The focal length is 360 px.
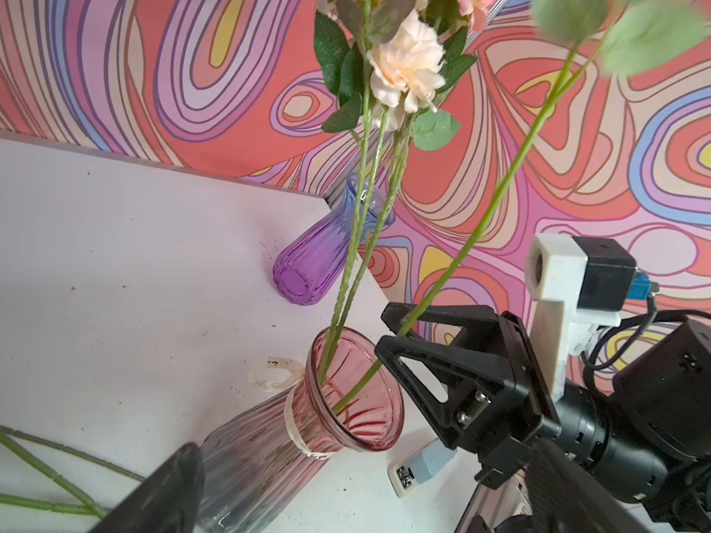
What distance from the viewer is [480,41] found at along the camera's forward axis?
793 mm

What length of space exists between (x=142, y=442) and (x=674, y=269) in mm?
826

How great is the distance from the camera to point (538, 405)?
0.20 meters

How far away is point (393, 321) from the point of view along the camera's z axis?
0.26 m

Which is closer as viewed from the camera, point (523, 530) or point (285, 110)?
point (523, 530)

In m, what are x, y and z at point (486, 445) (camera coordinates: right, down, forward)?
(0.082, 0.104, 0.221)

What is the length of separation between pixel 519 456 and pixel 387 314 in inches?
4.53

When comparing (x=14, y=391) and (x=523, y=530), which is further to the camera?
(x=523, y=530)

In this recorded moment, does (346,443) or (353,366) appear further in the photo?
(353,366)

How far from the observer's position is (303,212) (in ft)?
2.79

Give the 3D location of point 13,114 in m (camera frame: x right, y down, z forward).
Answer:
(-0.448, -0.186, 0.478)

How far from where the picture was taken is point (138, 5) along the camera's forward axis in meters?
0.47

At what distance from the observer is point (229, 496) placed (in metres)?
0.32

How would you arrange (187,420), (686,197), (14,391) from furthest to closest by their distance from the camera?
(686,197)
(187,420)
(14,391)

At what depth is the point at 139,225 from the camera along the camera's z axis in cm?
51.2

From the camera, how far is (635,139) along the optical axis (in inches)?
24.99

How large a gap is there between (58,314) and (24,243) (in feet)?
0.29

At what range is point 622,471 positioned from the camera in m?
0.23

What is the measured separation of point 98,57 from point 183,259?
274 mm

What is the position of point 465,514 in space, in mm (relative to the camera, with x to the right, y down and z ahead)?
(186, 389, 598)

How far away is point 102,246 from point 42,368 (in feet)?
0.53

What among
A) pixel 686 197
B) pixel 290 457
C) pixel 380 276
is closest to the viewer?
pixel 290 457

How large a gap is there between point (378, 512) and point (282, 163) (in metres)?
0.66
